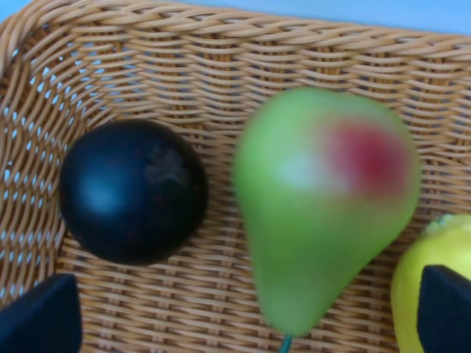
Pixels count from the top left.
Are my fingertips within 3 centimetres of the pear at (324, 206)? No
